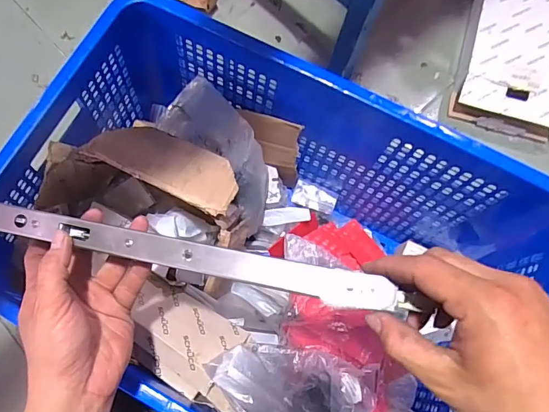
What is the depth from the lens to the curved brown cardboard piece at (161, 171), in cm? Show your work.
Edge pixels: (102, 133), (235, 197)
Physical size parallel to the image plane ~ 17.8 cm
Apparent size = sqrt((235 - 102)**2 + (197 - 133)**2) = 148 px
Focal length ~ 430 px
Depth = focal length * physical size / apparent size = 430 * 17.8 / 148 = 51.7 cm
